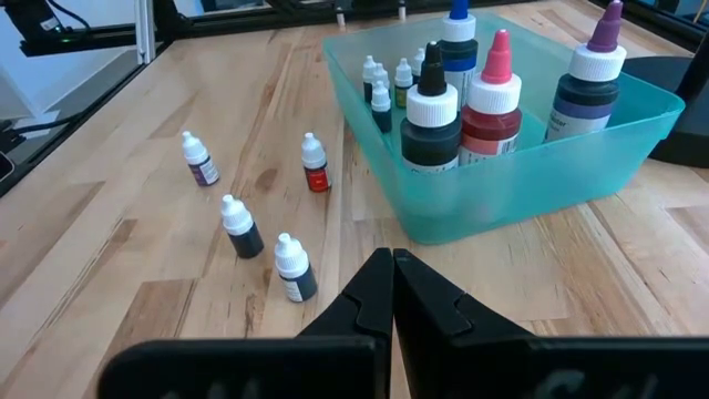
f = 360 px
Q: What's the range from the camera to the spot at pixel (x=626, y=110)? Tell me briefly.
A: The camera is separated from the spot at pixel (x=626, y=110) by 0.241m.
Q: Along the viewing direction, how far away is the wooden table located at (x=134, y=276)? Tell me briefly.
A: From the lens, the wooden table located at (x=134, y=276) is about 0.245m away.
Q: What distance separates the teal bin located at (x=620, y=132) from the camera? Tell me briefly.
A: The z-distance from the camera to the teal bin located at (x=620, y=132) is 0.209m.
